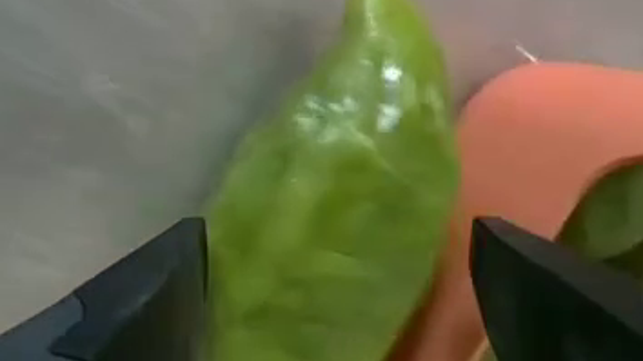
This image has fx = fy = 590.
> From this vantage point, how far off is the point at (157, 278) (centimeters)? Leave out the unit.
7.8
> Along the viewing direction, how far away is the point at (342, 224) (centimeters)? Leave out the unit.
11.0
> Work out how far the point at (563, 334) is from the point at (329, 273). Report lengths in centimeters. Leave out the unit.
4.4
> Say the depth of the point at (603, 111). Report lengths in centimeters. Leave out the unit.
13.1
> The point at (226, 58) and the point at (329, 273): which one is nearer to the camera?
point at (329, 273)
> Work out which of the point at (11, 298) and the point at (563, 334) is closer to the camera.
point at (563, 334)
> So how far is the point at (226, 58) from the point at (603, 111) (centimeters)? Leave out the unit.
8.5
